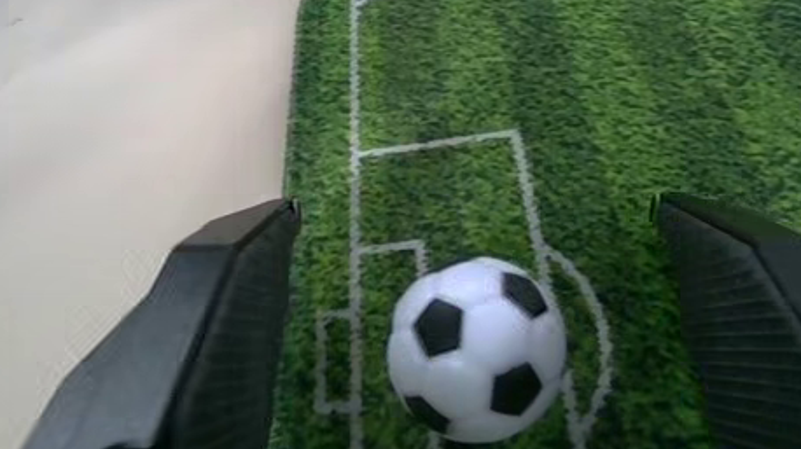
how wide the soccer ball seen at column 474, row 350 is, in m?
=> 0.024
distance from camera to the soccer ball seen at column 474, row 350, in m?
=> 0.086
